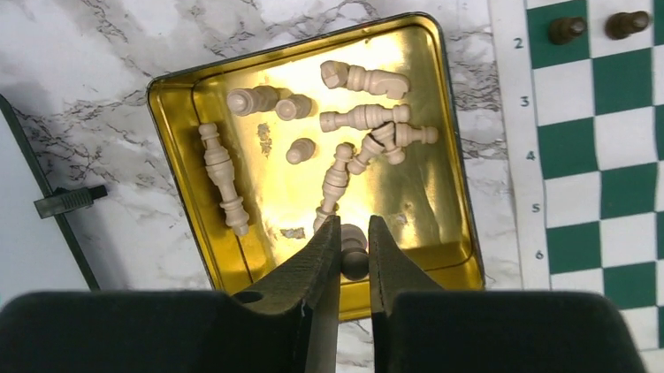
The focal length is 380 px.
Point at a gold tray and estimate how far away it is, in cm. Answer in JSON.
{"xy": [414, 192], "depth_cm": 26.9}
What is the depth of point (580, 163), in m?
0.26
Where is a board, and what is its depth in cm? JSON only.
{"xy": [625, 108], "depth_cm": 24.6}
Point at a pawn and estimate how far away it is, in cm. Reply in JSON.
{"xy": [383, 134], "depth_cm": 24.4}
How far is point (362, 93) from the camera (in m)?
0.26
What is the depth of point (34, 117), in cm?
28.1
